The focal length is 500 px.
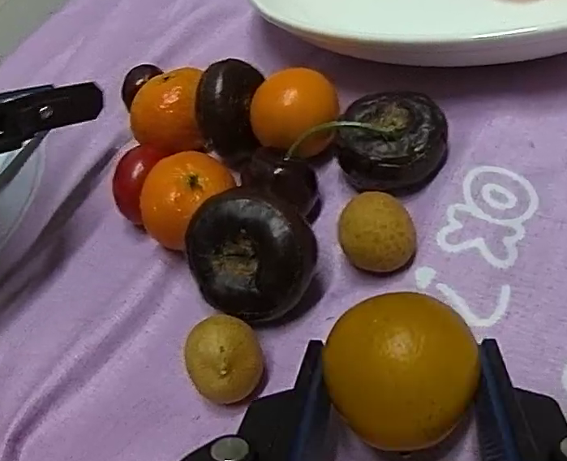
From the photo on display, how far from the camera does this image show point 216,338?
0.141 metres

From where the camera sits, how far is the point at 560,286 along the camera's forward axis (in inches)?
5.16

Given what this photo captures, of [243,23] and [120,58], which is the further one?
[120,58]

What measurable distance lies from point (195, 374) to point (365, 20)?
0.616 ft

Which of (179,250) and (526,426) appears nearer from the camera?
(526,426)

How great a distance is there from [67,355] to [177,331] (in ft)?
0.176

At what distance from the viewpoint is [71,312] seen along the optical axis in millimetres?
198

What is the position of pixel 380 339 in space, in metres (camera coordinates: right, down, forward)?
(0.020, 0.023, 0.101)

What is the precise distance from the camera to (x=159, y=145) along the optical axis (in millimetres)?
213

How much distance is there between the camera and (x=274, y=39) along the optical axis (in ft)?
0.880

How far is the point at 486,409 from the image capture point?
0.304 ft

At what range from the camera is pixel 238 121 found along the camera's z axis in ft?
0.638

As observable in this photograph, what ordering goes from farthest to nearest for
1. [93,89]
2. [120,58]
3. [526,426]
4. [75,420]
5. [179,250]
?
1. [120,58]
2. [93,89]
3. [179,250]
4. [75,420]
5. [526,426]

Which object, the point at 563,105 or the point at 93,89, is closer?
the point at 563,105

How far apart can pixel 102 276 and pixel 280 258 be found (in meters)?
0.098

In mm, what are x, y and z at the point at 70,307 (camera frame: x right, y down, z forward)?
(-93, 32, 200)

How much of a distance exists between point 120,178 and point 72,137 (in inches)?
3.87

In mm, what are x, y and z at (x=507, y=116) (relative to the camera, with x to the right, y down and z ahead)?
(85, -45, 176)

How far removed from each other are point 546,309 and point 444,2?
0.172 meters

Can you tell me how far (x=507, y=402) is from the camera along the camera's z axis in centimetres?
8.5

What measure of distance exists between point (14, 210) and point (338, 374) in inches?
9.28

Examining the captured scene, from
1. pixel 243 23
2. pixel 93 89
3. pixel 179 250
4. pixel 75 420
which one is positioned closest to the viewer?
pixel 75 420

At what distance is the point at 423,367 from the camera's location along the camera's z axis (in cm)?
9.6
